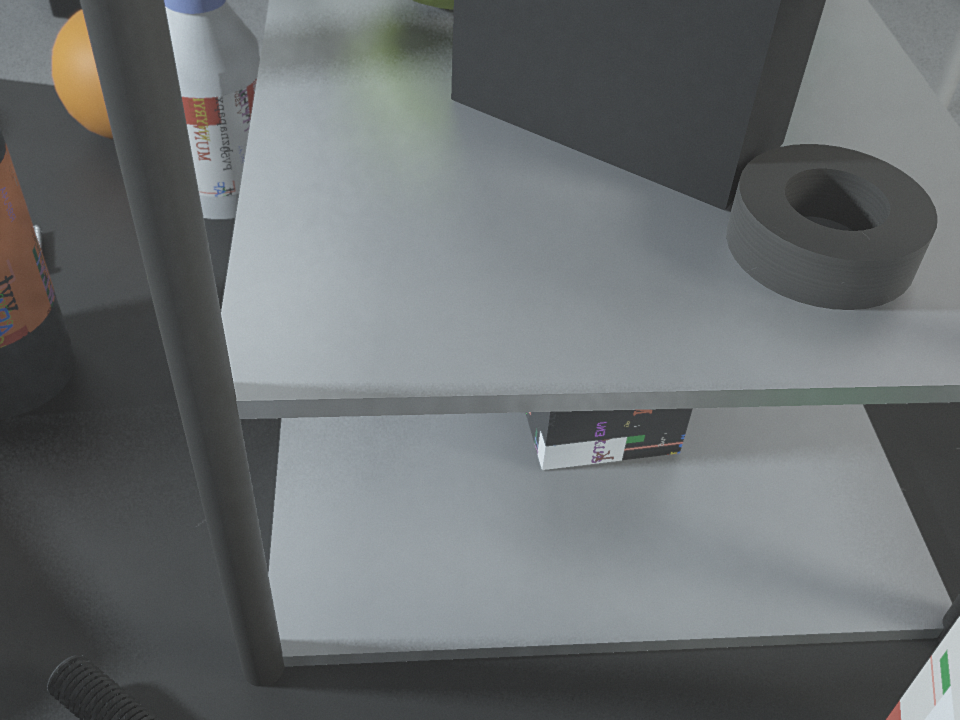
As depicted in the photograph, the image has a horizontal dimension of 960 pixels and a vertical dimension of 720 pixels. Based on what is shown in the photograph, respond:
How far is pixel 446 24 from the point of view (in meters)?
0.42

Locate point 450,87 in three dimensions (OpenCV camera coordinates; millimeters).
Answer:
(-11, -103, 388)

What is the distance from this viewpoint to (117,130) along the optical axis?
206mm

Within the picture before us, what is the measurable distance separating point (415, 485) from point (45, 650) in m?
0.15

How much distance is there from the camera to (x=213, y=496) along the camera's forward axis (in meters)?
0.29

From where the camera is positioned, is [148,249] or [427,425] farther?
[427,425]

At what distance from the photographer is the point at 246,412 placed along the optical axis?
10.85 inches

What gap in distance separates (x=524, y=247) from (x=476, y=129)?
0.222 ft

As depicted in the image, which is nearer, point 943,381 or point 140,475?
point 943,381

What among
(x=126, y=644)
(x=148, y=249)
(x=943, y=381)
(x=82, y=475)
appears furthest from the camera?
(x=82, y=475)

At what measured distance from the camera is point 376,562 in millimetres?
398

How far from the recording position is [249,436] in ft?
1.47

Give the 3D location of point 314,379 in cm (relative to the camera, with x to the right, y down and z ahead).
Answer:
(-4.5, 0.5, 27.9)

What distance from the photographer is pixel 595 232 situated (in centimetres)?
33.0

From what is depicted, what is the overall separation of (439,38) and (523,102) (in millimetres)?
72

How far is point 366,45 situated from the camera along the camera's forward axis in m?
0.41

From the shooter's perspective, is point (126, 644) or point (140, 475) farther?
point (140, 475)

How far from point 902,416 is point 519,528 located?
0.19 metres

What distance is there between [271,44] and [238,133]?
12.5 cm

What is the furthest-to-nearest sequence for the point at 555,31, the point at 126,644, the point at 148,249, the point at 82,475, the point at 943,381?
the point at 82,475 → the point at 126,644 → the point at 555,31 → the point at 943,381 → the point at 148,249

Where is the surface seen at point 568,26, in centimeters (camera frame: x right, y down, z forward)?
(2.9, -10.8, 33.3)

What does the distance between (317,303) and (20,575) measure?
7.41 inches

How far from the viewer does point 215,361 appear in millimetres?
254
